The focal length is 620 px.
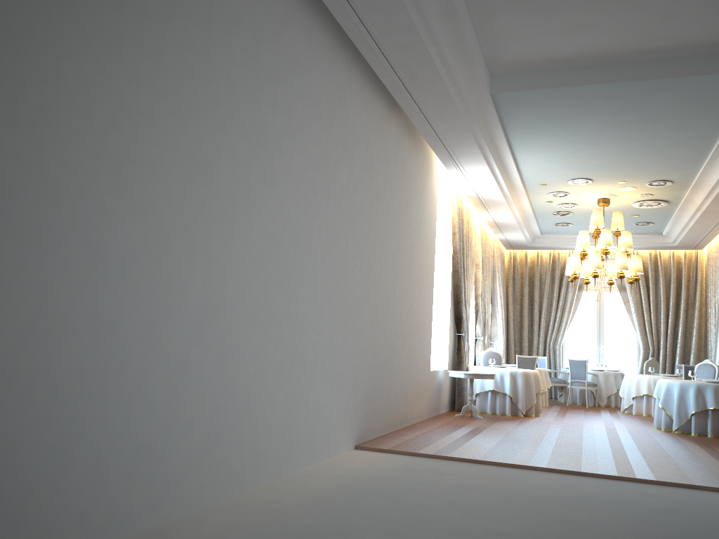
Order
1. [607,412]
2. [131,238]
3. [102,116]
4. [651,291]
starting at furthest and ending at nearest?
[651,291]
[607,412]
[131,238]
[102,116]

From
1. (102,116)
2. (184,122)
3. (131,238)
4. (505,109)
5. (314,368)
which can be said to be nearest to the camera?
(102,116)

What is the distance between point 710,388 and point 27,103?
10.3 metres

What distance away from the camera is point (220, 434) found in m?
4.37

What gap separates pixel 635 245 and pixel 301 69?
13.0 meters

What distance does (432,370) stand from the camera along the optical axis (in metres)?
10.4

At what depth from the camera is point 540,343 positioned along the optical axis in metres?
17.0

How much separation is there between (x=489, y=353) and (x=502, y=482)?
7863mm

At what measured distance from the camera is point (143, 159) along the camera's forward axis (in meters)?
3.59

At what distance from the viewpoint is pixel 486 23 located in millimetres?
6586

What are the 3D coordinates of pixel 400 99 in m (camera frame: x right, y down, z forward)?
(0.49, -2.04, 7.46)

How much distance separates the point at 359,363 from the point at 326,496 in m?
2.45

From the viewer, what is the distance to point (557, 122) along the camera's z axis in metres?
8.60

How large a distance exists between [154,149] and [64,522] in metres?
2.06

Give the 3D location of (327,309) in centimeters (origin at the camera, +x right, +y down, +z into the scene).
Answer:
(-32, 40, 615)

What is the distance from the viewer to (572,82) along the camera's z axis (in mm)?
7444

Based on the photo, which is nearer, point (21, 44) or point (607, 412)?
point (21, 44)

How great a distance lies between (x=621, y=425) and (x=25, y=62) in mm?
10581

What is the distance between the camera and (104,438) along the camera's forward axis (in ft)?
10.9

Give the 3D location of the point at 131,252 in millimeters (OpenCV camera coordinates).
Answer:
(-1281, -97, 3501)

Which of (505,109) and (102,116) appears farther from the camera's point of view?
(505,109)

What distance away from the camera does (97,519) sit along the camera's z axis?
328 centimetres

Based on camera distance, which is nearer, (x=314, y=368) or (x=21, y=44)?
(x=21, y=44)
